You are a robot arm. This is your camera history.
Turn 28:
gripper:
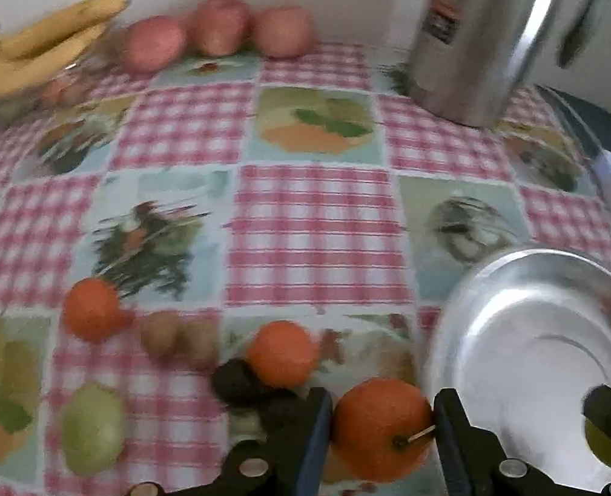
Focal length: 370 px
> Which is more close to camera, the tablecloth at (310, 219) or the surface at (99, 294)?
The surface at (99, 294).
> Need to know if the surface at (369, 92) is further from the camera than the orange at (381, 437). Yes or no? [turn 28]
Yes.
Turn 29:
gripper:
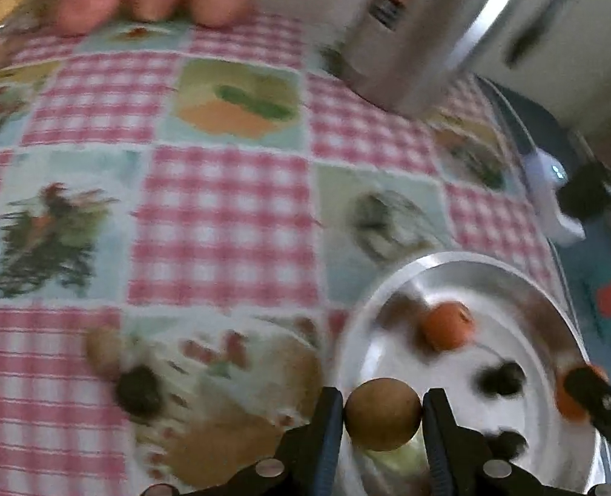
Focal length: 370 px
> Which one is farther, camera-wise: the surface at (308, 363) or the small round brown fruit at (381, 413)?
The surface at (308, 363).
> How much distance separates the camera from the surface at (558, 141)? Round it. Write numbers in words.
Nineteen inches.
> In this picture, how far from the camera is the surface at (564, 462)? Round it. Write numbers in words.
Eight inches.
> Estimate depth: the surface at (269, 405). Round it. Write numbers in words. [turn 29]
Eight inches.
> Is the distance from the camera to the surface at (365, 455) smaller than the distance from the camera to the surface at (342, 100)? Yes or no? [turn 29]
Yes.
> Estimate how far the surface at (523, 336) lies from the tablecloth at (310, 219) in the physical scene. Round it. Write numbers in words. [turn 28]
Seven inches.
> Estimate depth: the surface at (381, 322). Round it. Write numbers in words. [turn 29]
Nine inches.
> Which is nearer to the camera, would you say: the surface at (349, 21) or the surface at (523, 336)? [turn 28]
The surface at (523, 336).
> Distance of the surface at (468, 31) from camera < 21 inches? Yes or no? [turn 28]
Yes.
